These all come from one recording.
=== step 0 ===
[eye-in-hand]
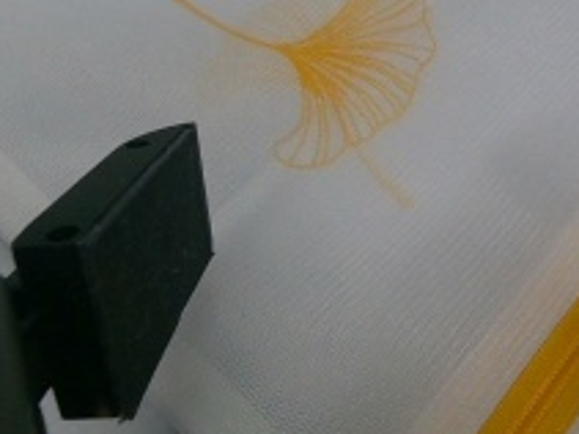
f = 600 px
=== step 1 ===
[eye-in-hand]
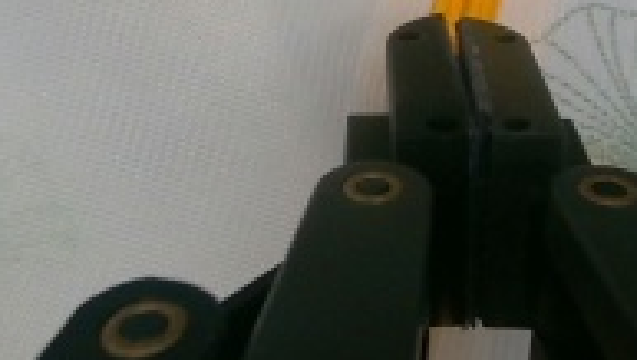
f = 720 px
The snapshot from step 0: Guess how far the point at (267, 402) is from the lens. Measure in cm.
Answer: 10.9 cm.
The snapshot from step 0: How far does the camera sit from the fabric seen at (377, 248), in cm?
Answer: 11.8 cm.
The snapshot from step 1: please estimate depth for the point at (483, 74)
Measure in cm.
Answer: 8.6 cm.
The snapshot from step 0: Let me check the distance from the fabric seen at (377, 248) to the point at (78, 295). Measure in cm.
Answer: 6.2 cm.
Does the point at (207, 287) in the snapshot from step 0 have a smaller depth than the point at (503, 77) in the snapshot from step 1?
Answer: No.
